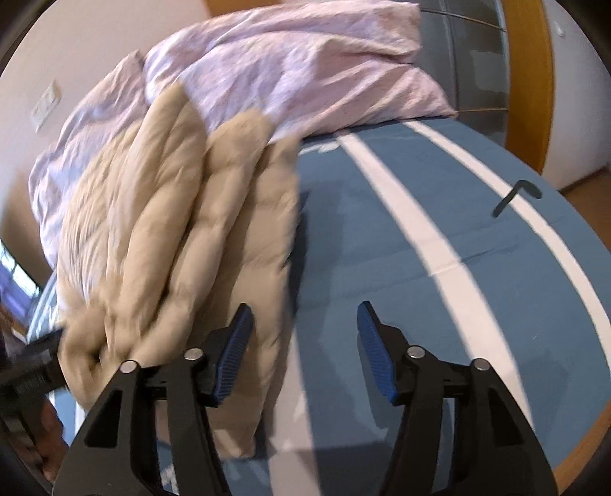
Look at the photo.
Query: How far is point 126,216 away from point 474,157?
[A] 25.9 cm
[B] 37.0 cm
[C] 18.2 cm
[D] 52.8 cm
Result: B
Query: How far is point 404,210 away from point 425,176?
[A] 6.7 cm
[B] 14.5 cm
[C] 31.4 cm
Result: A
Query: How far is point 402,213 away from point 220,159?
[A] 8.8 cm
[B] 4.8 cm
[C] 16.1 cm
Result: C
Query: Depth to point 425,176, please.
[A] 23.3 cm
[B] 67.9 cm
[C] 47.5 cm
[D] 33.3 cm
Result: A
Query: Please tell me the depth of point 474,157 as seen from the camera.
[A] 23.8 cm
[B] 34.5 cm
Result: A
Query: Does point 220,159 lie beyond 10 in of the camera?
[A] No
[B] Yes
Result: A
